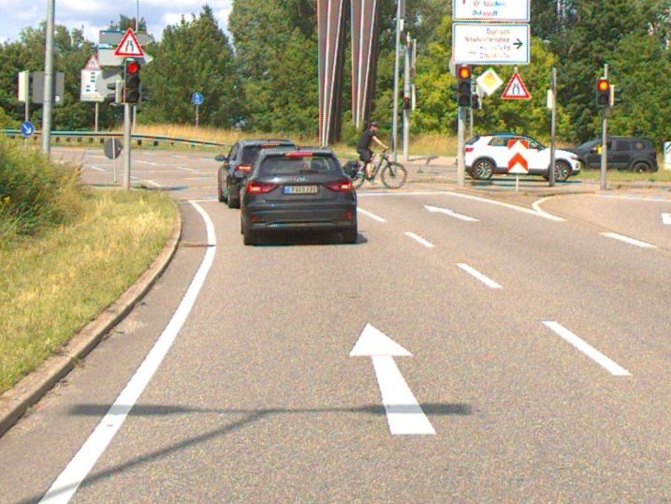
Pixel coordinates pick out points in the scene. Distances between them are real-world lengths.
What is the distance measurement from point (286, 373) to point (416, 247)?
11.3m

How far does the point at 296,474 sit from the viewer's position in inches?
279

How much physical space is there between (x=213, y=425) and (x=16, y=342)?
2654mm

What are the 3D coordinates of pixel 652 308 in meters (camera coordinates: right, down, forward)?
(2.95, 0.50, 14.01)

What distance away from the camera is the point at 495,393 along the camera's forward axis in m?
9.30

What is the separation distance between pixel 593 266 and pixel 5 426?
11.4m

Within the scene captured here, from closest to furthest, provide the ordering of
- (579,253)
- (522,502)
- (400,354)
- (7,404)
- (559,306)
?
(522,502) < (7,404) < (400,354) < (559,306) < (579,253)

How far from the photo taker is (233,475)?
23.0ft

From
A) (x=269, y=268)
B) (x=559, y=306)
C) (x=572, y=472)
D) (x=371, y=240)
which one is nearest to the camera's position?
(x=572, y=472)

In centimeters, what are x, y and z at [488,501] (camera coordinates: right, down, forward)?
(66, 102, 653)

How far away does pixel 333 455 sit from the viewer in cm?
750

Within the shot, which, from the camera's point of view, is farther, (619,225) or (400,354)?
(619,225)

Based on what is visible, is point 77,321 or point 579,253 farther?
point 579,253

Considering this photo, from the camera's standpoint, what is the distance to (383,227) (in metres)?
26.1

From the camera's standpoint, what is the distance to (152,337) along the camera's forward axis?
12.1 metres

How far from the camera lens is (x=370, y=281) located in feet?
54.4

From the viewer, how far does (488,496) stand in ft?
22.0

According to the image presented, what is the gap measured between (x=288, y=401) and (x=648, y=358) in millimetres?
3022

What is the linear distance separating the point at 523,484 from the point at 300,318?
6750 millimetres

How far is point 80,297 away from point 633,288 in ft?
19.7

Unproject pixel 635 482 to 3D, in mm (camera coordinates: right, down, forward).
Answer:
(1379, 1008, 6953)

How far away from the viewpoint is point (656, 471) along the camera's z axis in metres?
7.06

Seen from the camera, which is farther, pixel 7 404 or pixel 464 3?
pixel 464 3
